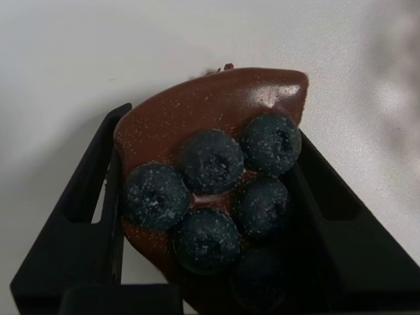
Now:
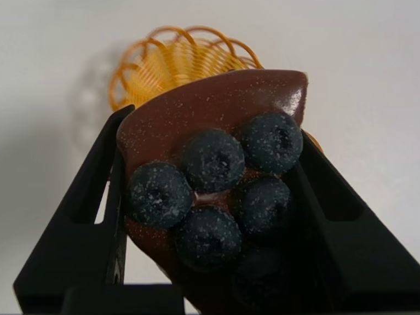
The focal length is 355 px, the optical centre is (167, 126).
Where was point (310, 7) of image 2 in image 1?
out of view
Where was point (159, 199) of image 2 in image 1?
moved
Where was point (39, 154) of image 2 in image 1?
hidden
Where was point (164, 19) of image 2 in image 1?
out of view
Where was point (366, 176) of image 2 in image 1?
out of view
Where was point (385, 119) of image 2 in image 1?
out of view
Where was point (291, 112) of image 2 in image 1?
on the gripper
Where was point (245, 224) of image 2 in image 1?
on the gripper
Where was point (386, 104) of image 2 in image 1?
out of view
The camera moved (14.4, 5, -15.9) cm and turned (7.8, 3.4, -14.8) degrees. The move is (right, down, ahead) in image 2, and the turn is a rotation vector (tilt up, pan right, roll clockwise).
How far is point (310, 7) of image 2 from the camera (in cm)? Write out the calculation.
Match in image 1: out of view, so can't triangulate
Estimated depth ≈ 33.5 cm
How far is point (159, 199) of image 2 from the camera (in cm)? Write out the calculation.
Match in image 1: it moved, so can't triangulate
Estimated depth ≈ 9.8 cm
